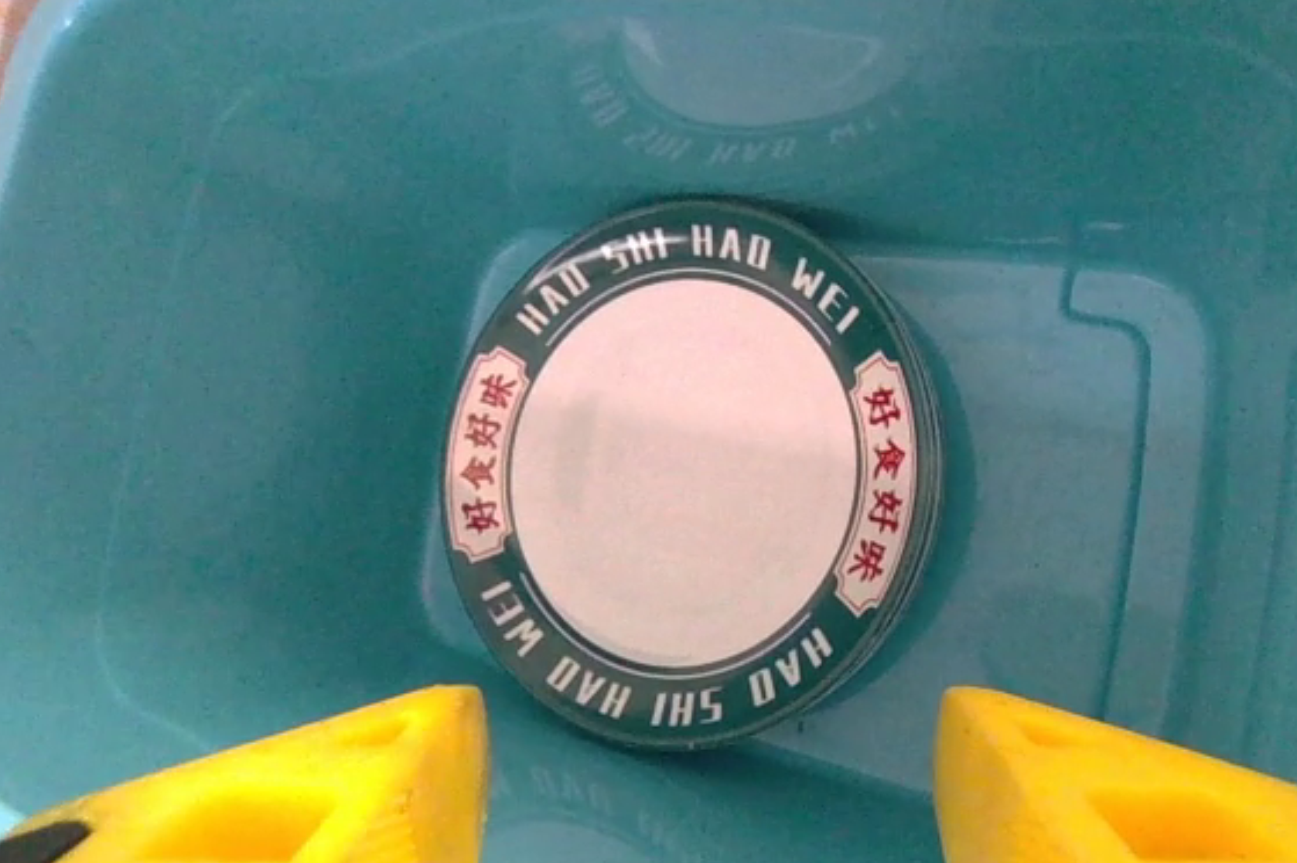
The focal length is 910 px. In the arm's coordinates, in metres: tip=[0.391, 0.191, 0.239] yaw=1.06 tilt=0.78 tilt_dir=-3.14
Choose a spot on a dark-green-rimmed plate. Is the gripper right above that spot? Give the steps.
Dark-green-rimmed plate: pixel (683, 467)
Spot straight below the gripper: (1014, 631)
Error right in the picture ≈ -0.104 m
Error up in the picture ≈ 0.054 m
Picture right, in the arm's axes = (cos(yaw), sin(yaw)) = (cos(1.06), sin(1.06)) = (0.489, 0.872)
Picture up, in the arm's axes = (-sin(yaw), cos(yaw)) = (-0.872, 0.489)
Move = error right × picture right + error up × picture up = -0.104 × (0.489, 0.872) + 0.054 × (-0.872, 0.489) = (-0.098, -0.064) m
Target = tip + move = (0.391, 0.191) + (-0.098, -0.064) = (0.293, 0.127) m
Distance to move = √((-0.098)² + (-0.064)²) = 0.117 m
Lined up (within 0.02 m)? 0.117 ≥ 0.02, so no
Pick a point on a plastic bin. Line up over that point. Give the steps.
Plastic bin: pixel (165, 302)
Spot straight below the gripper: (1014, 631)
Error right in the picture ≈ -0.226 m
Error up in the picture ≈ 0.099 m
Picture right, in the arm's axes = (cos(yaw), sin(yaw)) = (cos(1.06), sin(1.06)) = (0.489, 0.872)
Picture up, in the arm's axes = (-sin(yaw), cos(yaw)) = (-0.872, 0.489)
Move = error right × picture right + error up × picture up = -0.226 × (0.489, 0.872) + 0.099 × (-0.872, 0.489) = (-0.197, -0.149) m
Target = tip + move = (0.391, 0.191) + (-0.197, -0.149) = (0.194, 0.042) m
Distance to move = √((-0.197)² + (-0.149)²) = 0.247 m
Lined up to begin with (within 0.02 m)? 0.247 ≥ 0.02, so no
